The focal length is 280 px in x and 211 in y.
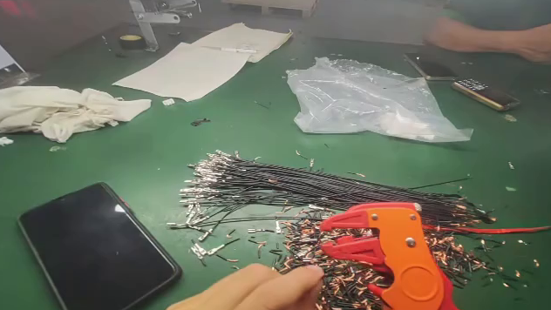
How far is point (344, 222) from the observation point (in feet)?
0.57

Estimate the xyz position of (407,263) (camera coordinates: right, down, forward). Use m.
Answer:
(0.080, 0.087, 0.161)

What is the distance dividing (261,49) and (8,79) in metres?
0.47

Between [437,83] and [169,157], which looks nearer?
[169,157]

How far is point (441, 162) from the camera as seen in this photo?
36.8cm

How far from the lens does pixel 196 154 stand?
381 mm

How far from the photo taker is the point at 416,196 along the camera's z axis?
306 millimetres

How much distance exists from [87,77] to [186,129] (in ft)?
0.94

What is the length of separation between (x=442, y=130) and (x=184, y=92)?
0.42 meters

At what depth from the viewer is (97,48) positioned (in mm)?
676

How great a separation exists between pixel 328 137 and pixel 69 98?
14.36 inches

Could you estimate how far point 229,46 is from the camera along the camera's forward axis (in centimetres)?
66.1

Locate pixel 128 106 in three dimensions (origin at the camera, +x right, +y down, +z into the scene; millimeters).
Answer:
(-222, -100, 449)

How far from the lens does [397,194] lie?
0.31m

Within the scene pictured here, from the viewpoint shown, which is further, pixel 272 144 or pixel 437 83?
pixel 437 83

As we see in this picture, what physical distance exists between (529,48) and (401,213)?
706 mm

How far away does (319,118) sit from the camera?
1.316 feet

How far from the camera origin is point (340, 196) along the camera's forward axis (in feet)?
1.02

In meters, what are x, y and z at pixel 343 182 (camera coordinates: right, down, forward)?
(0.084, 0.044, 0.329)

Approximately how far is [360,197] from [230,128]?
0.23 metres
